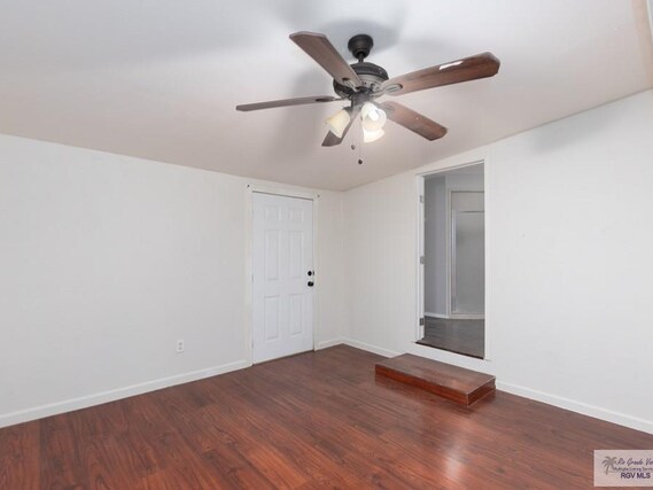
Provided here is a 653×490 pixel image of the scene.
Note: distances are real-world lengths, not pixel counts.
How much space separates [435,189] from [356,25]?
15.3ft

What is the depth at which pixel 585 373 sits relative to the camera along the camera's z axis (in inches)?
104

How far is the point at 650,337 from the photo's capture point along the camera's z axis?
7.85 feet

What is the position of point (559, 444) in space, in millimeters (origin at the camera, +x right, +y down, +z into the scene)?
(1543, 1328, 2246)

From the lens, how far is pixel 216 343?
137 inches

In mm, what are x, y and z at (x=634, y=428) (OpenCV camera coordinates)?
(2179, 1306, 2426)

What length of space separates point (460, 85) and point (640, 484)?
8.28 feet

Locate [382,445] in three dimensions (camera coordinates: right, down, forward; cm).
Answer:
(37, 135, 222)

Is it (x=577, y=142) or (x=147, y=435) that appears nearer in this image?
(x=147, y=435)

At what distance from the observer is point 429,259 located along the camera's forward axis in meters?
5.83

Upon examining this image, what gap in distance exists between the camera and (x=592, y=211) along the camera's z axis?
2.63m

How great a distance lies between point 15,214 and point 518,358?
14.3 ft

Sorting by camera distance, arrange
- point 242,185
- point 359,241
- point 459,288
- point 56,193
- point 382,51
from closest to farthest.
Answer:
1. point 382,51
2. point 56,193
3. point 242,185
4. point 359,241
5. point 459,288

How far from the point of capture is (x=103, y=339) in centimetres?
278

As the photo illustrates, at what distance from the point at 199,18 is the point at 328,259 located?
3.46 metres

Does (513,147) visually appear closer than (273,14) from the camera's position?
No

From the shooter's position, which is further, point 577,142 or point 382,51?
point 577,142

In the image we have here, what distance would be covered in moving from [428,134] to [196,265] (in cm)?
253

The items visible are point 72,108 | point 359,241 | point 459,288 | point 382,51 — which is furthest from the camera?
point 459,288

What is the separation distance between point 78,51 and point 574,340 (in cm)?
381

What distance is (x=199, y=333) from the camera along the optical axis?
3352mm

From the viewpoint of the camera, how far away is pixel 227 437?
7.49ft

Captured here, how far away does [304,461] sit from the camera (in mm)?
2030
